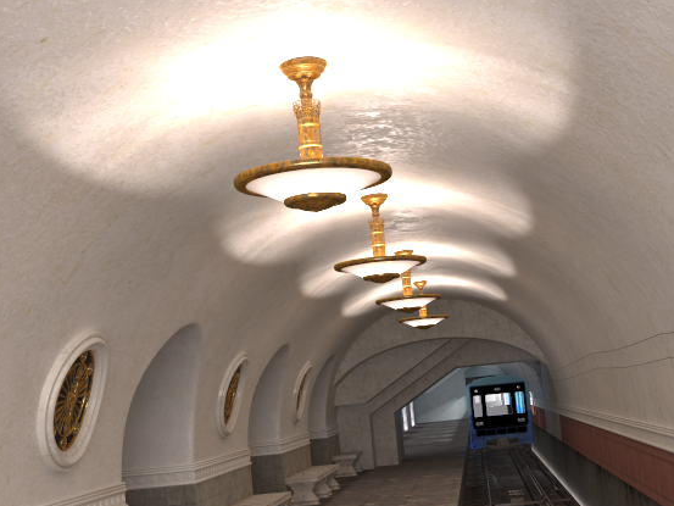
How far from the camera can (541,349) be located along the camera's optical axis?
24915 millimetres

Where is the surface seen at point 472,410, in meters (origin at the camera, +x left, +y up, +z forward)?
(-4.66, -5.41, 36.78)

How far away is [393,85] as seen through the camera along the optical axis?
7579 mm

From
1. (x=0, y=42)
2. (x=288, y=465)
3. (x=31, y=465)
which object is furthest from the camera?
(x=288, y=465)

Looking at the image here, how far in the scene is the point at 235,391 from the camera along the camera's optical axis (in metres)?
15.7

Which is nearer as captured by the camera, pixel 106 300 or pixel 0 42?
pixel 0 42

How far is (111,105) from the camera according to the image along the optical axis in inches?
265

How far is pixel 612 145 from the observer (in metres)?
6.90

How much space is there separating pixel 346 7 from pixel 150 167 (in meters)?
2.51

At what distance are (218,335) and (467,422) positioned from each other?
43.6 m

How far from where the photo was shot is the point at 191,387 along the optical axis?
13499mm

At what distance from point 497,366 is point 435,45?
56.1m

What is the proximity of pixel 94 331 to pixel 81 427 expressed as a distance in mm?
965

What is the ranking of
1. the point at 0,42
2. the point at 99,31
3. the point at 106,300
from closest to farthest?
the point at 0,42, the point at 99,31, the point at 106,300

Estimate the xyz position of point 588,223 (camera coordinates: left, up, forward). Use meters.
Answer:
(-2.25, 0.26, 9.57)

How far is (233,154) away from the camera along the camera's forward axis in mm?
8740

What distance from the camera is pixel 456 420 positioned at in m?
61.8

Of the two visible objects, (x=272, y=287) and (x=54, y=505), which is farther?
(x=272, y=287)

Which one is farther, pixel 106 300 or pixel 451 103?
pixel 106 300

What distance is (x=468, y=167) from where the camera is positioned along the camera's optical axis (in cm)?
991

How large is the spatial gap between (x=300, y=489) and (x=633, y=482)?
7.18m

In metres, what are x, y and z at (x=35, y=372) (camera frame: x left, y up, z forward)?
(2.34, -0.94, 8.59)

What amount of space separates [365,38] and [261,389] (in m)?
13.5
